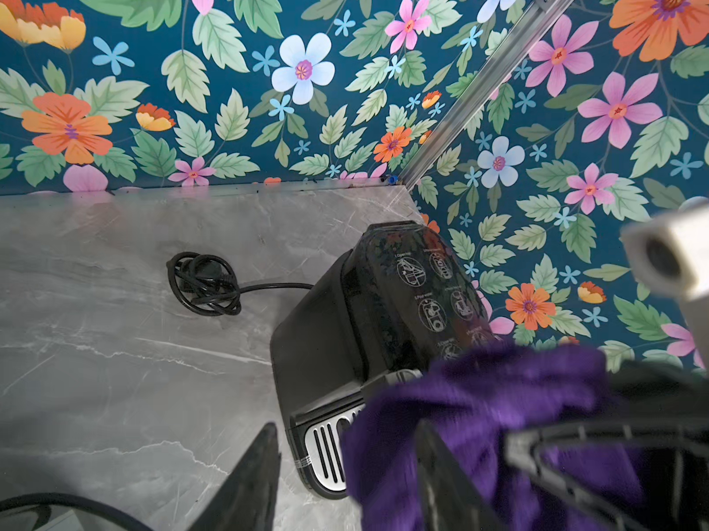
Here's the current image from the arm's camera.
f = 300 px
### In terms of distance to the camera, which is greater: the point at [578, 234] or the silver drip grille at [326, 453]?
point at [578, 234]

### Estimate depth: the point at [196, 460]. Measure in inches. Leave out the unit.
11.7

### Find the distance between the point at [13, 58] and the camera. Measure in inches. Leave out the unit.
10.2

